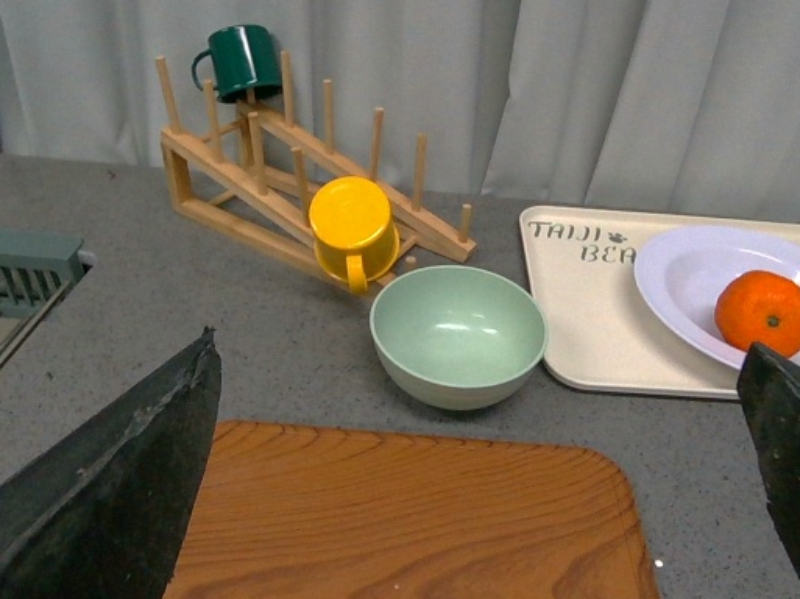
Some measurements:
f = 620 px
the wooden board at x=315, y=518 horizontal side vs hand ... left
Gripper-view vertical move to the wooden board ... down
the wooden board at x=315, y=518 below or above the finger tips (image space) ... below
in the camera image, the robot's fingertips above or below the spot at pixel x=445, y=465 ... above
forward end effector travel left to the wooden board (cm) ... 17
